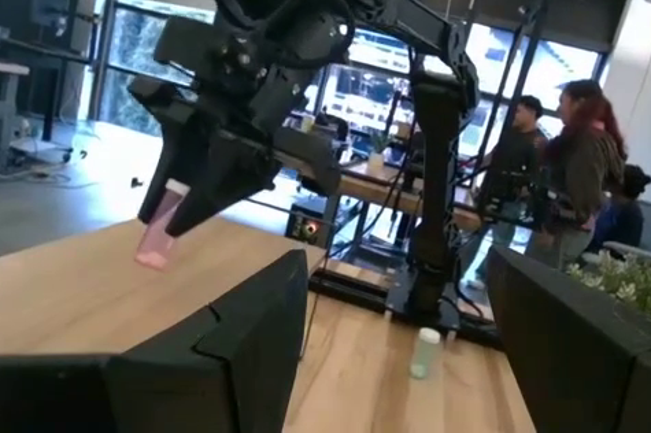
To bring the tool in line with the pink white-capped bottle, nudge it left.
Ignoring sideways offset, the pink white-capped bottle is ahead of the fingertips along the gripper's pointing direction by 179 mm.
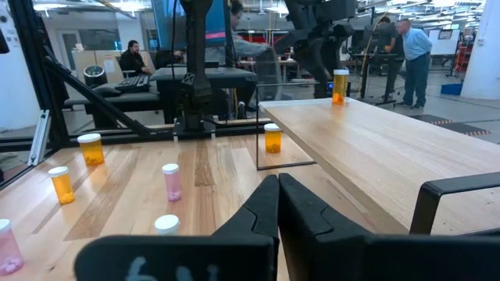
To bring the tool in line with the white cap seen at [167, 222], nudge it left.
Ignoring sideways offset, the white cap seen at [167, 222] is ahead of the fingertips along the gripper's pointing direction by 138 mm.
